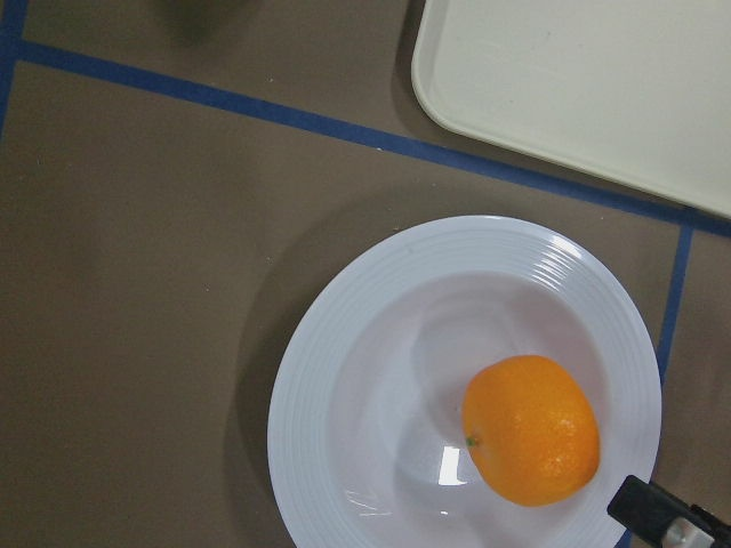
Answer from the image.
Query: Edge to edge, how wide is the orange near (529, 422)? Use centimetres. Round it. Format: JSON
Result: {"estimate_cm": 7}
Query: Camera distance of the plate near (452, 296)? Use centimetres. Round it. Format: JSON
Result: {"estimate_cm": 29}
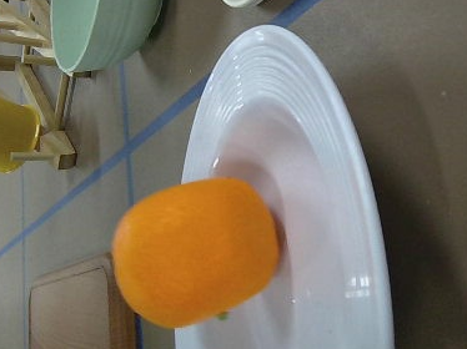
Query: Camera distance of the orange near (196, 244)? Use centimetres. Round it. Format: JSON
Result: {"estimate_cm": 23}
